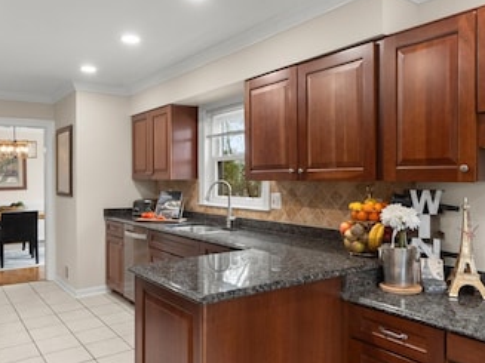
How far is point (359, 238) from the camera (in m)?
2.430
